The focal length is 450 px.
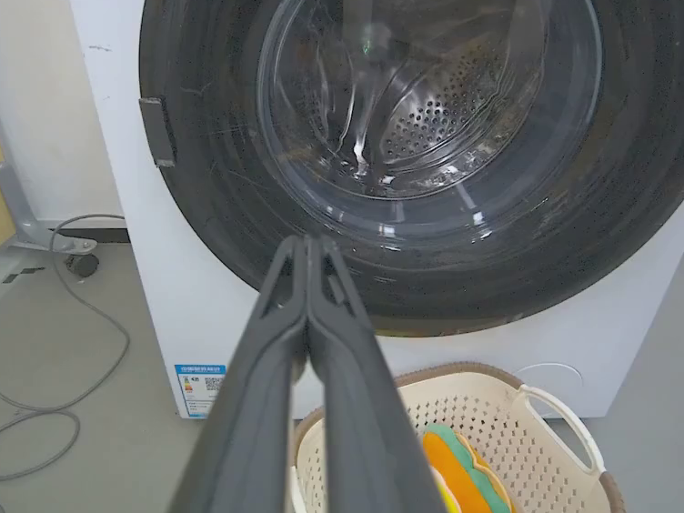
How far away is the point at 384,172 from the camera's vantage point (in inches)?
19.26

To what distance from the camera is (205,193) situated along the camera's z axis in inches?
16.55

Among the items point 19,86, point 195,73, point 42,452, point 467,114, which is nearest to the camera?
point 195,73

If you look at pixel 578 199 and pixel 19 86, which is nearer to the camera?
pixel 578 199

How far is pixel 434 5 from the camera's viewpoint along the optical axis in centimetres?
38.9

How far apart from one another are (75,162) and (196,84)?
0.791 meters

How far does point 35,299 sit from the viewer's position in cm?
94.0

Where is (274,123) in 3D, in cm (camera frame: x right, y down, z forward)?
(-6.9, -13.3, 43.5)

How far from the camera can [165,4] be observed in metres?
0.325

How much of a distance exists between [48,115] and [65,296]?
40.1 cm

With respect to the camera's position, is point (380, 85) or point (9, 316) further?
point (9, 316)

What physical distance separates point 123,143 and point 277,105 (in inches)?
6.13

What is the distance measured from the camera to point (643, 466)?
635mm

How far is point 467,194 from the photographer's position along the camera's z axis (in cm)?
49.8

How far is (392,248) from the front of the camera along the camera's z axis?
0.499 metres

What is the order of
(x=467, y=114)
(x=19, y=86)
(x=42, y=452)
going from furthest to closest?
(x=19, y=86) > (x=42, y=452) > (x=467, y=114)

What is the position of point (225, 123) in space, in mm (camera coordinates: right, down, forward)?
(-109, -124, 401)

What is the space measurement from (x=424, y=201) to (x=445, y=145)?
66mm

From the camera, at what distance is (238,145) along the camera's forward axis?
1.381 feet

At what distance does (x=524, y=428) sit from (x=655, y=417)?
29.8 centimetres

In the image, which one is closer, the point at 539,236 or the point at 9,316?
the point at 539,236

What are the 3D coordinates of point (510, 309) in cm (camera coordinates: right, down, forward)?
(18.0, 5.7, 49.5)

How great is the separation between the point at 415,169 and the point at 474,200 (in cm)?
7.4
